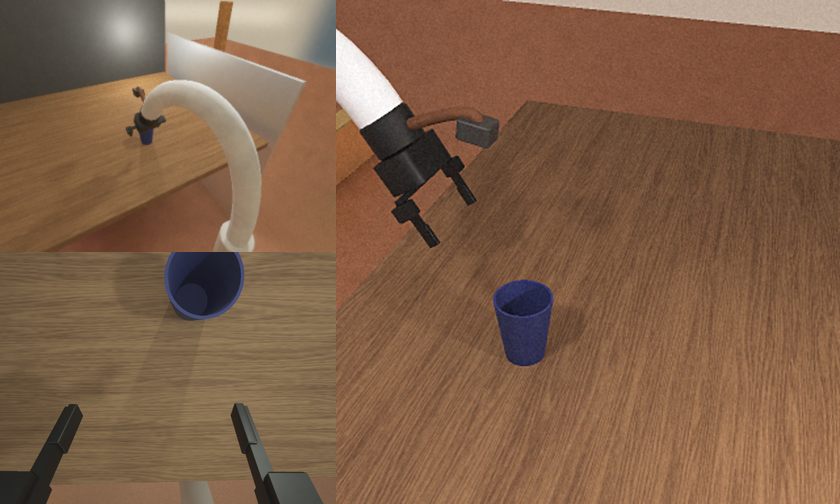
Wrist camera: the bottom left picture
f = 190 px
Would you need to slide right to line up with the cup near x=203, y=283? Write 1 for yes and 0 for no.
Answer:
1
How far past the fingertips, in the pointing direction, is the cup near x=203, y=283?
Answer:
0.176m
